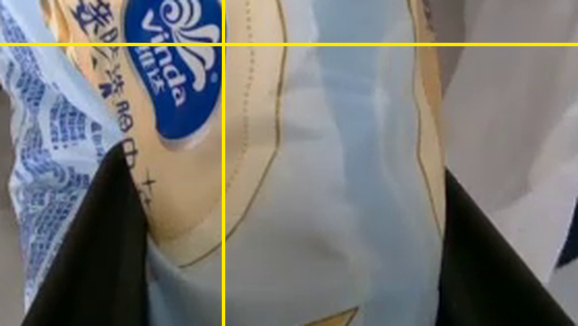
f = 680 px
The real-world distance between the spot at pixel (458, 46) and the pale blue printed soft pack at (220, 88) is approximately 20.3 cm.
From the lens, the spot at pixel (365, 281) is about 8.3 cm away.
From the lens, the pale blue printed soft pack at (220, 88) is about 8.1 cm away.
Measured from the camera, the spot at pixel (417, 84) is 8.6 cm away.
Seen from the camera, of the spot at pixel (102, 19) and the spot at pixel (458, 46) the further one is the spot at pixel (458, 46).
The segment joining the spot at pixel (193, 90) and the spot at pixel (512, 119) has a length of 13.2 cm.
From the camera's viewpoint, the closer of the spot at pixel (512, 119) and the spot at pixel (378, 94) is the spot at pixel (378, 94).
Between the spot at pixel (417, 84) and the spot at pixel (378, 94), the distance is 0.7 cm.
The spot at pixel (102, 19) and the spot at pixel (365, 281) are 4.6 cm apart.
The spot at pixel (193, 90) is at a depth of 8.2 cm.
